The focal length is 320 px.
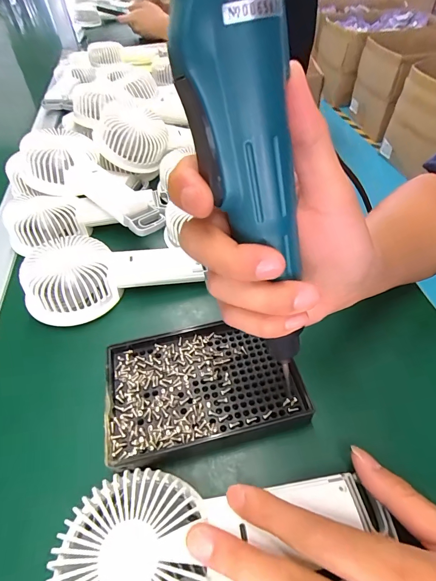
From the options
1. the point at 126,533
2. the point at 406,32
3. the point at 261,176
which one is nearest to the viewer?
the point at 261,176

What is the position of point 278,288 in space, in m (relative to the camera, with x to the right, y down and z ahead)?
(0.029, -0.001, 0.156)

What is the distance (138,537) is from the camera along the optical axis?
6.33 inches

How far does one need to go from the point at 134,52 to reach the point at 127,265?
0.696 m

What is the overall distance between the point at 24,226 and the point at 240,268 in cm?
28.7

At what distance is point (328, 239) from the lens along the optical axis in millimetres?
162

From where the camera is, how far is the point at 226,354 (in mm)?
257

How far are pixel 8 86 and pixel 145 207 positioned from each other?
1392mm

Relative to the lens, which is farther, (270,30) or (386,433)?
(386,433)

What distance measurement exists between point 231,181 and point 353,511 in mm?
186

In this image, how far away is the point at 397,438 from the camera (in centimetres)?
22.9

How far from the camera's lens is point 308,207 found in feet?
0.526

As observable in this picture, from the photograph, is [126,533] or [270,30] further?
[126,533]

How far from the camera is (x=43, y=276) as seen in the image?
0.277 metres

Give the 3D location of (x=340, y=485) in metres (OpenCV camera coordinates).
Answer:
(0.072, 0.114, 0.190)

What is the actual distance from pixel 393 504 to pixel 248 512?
80mm

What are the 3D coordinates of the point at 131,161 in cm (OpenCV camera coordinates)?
(-10.3, -15.5, 38.9)

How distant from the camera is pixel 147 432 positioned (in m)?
0.220

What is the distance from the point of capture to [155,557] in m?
0.156

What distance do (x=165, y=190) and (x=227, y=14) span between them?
0.984 feet

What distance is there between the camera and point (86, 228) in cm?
36.7

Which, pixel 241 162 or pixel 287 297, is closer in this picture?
pixel 241 162

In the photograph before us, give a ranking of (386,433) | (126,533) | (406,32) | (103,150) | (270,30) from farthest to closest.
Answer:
(406,32) > (103,150) > (386,433) > (126,533) > (270,30)
